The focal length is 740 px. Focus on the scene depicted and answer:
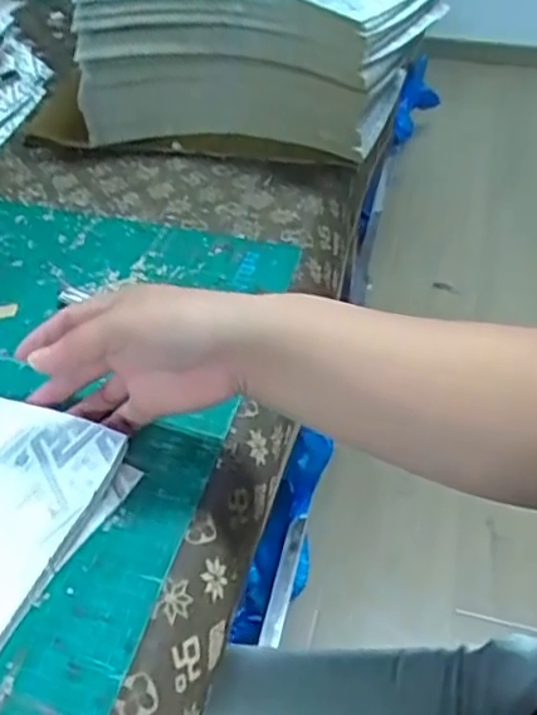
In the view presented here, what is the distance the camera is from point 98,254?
1.906 ft

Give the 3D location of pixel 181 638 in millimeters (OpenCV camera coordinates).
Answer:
(-44, 140, 380)

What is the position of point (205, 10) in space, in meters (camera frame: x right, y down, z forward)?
(-0.052, -0.287, 0.600)

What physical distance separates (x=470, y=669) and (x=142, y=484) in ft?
0.821

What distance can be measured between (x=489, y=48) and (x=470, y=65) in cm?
6.0

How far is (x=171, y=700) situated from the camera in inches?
14.32

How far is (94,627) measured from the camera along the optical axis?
0.371 meters

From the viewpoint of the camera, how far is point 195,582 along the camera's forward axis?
399 mm

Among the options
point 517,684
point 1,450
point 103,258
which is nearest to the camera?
point 1,450

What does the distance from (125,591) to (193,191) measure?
1.222 feet

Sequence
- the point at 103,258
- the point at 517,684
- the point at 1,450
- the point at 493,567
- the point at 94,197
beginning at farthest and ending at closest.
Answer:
the point at 493,567 > the point at 94,197 > the point at 103,258 > the point at 517,684 > the point at 1,450

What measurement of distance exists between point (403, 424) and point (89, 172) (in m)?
0.417

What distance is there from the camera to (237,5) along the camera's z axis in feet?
1.951

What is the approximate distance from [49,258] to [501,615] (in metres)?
0.917

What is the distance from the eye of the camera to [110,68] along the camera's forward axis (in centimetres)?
63.8

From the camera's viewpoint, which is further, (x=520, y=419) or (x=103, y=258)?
(x=103, y=258)

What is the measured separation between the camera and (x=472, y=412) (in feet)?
1.278

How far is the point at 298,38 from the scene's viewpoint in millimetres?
580

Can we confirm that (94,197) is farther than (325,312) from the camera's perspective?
Yes

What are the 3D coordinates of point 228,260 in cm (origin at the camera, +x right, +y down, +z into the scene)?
(-3.1, -7.5, 57.3)

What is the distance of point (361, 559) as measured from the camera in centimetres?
125.4

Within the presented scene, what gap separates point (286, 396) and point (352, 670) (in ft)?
0.725
